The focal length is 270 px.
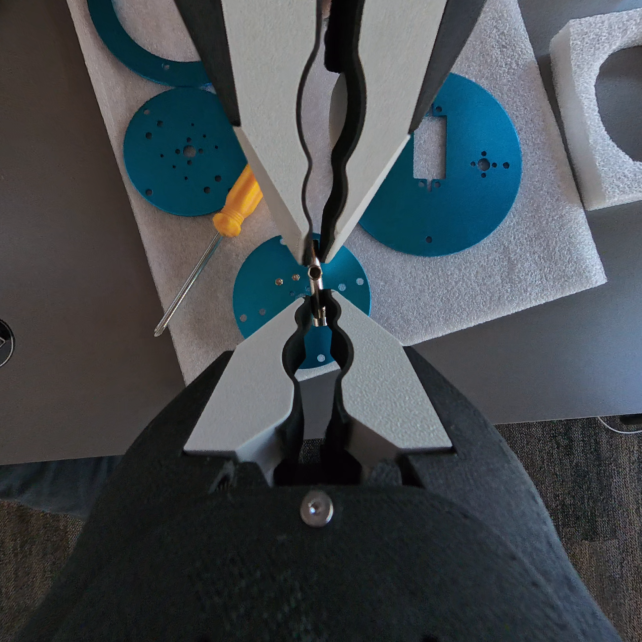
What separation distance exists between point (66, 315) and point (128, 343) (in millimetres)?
43

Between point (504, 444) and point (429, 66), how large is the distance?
0.114 metres

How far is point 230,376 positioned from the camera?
0.277ft

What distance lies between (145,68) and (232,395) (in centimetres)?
21.7

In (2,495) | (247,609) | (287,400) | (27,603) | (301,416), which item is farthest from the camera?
(27,603)

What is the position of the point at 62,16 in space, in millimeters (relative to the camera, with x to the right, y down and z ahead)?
(-165, -194, 172)

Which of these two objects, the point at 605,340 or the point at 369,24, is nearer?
the point at 369,24

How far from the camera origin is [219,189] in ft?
0.555

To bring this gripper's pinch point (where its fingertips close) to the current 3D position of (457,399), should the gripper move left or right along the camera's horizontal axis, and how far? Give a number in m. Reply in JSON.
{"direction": "right", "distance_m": 0.041}

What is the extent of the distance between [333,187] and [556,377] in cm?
18.9

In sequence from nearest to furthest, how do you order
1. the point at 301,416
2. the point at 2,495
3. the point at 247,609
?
the point at 247,609, the point at 301,416, the point at 2,495

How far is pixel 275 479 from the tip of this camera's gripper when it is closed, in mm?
121

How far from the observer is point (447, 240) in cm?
17.4

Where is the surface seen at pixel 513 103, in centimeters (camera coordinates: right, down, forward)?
(12.7, -14.3, 17.7)

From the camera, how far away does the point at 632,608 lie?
888 mm

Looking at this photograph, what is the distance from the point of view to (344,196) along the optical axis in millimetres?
110

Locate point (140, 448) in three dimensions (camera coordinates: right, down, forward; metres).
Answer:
(-0.043, 0.031, 0.064)

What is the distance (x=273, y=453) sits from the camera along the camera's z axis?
0.232 feet

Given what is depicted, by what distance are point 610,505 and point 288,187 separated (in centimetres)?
140.9

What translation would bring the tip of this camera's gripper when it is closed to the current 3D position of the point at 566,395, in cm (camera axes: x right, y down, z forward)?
(16.5, 6.2, 2.6)

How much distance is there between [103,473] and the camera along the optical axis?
0.312m

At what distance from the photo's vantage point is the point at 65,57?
0.171 metres

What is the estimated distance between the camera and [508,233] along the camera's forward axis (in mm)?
177

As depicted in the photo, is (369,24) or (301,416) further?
(301,416)

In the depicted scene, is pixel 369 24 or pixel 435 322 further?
pixel 435 322

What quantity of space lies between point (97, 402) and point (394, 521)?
0.197 meters

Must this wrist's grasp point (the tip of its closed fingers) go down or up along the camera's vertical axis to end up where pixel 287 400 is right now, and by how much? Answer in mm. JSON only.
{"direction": "down", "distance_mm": 36}
